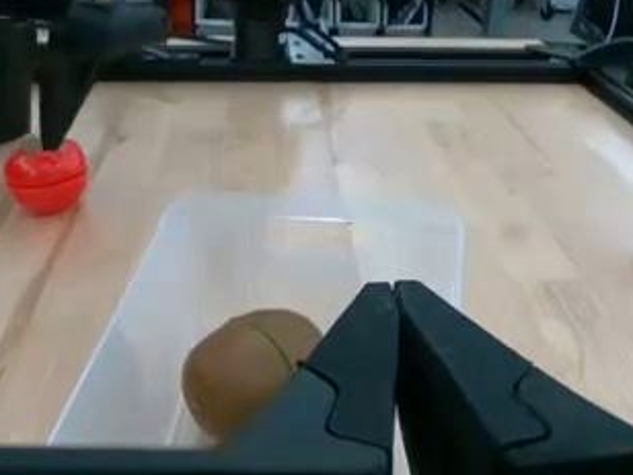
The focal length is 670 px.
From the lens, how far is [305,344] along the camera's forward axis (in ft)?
0.974

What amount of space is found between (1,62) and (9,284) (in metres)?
0.216

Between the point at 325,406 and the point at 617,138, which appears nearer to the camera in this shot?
the point at 325,406

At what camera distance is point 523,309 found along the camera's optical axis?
393 millimetres

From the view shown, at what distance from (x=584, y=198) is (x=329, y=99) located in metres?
0.278

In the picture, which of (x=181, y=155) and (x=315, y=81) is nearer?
(x=181, y=155)

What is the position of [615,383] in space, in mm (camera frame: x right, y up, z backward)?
(155, -75, -345)

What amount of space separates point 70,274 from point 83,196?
99mm

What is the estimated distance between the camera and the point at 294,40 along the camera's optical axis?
744 millimetres

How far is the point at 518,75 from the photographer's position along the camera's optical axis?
0.739 meters

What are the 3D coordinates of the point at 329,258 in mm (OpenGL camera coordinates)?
(9, -13, -431)

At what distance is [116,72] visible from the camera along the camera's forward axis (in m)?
0.700

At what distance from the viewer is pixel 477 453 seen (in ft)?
0.210

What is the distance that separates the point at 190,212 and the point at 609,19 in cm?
271.3

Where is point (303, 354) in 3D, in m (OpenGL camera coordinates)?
(-0.006, -0.050, -0.290)

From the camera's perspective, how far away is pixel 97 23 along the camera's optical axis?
34.8cm

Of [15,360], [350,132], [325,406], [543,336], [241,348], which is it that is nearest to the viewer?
[325,406]

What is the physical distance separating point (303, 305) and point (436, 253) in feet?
0.345

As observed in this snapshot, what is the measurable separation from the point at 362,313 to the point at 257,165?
45.7 centimetres

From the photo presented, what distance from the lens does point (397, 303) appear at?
95 millimetres

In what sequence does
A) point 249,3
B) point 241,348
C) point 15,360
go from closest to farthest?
point 241,348
point 15,360
point 249,3

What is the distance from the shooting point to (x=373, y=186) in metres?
0.516

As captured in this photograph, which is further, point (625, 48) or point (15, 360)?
point (625, 48)
